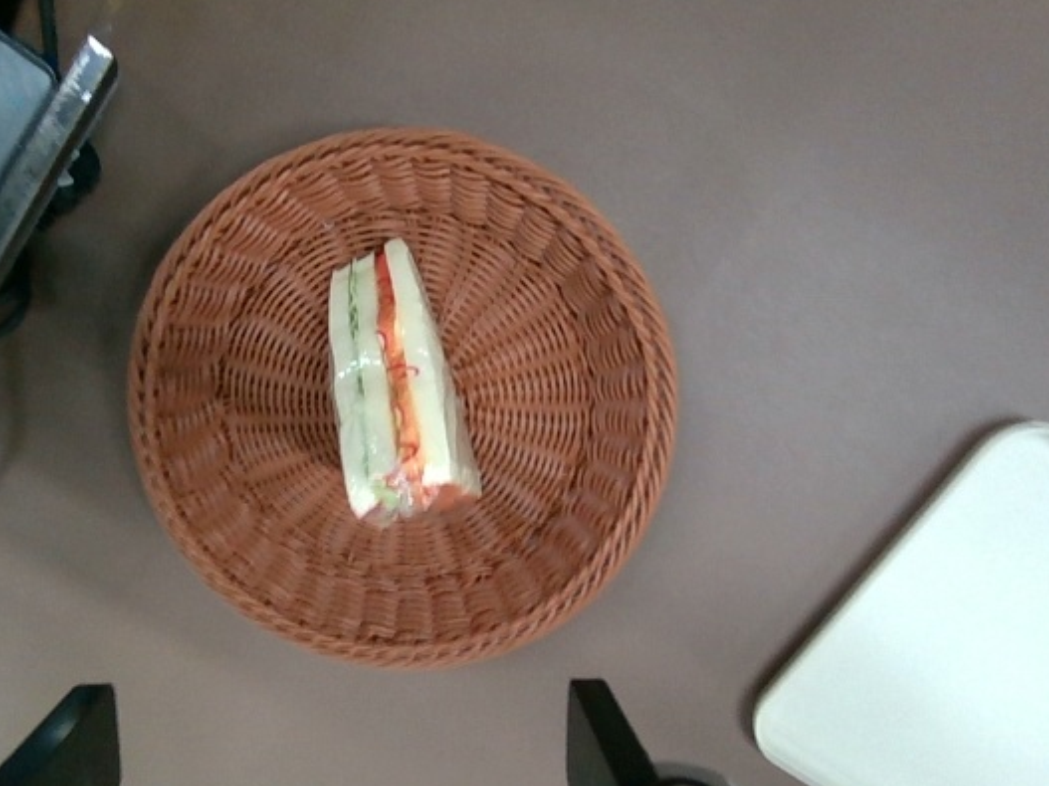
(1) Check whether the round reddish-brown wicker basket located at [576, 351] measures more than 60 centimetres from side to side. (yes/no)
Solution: No.
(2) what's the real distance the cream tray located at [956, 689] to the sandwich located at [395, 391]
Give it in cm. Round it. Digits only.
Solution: 42
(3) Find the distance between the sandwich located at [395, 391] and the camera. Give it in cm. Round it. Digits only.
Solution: 37
